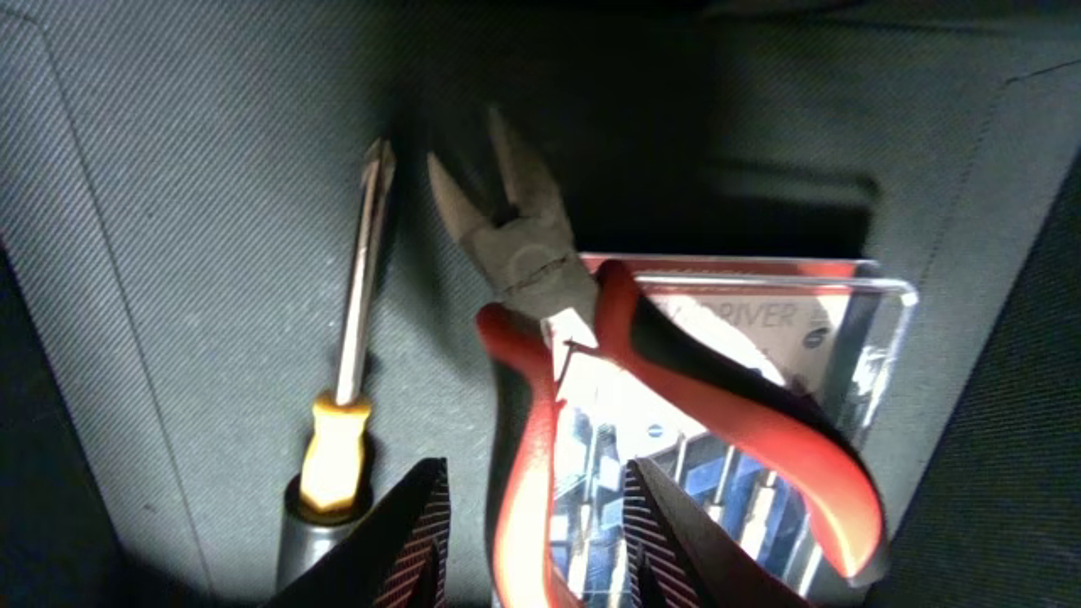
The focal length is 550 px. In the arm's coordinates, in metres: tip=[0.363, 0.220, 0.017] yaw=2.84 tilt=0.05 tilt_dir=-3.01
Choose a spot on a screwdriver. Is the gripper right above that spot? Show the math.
Screwdriver: pixel (325, 514)
Where the gripper would land: (534, 502)
Gap right in the image ≈ -0.042 m
Gap up in the image ≈ -0.015 m
Image right, in the arm's axes = (cos(yaw), sin(yaw)) = (cos(2.84), sin(2.84)) = (-0.955, 0.297)
Image up, in the arm's axes = (-sin(yaw), cos(yaw)) = (-0.297, -0.955)
Move = gap right × image right + gap up × image up = -0.042 × (-0.955, 0.297) + (-0.015) × (-0.297, -0.955) = (0.045, 0.002) m
New position = tip + move = (0.363, 0.220) + (0.045, 0.002) = (0.408, 0.222) m
Length of the move = √(0.045² + 0.002²) = 0.045 m
Lined up (within 0.02 m)? 0.045 ≥ 0.02, so no
